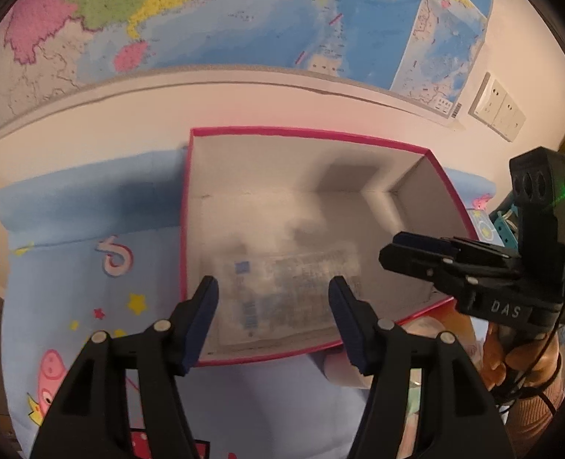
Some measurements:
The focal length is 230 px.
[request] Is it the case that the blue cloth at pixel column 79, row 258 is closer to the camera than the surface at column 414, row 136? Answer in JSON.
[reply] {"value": true}
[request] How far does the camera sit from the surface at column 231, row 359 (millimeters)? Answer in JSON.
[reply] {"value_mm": 100}
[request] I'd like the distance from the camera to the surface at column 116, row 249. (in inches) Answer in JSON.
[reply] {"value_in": 8.1}
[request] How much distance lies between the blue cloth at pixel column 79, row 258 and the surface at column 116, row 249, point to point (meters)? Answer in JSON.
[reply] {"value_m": 0.057}
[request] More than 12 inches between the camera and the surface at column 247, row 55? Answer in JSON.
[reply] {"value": false}
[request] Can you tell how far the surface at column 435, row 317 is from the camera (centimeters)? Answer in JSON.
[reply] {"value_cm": 17.2}
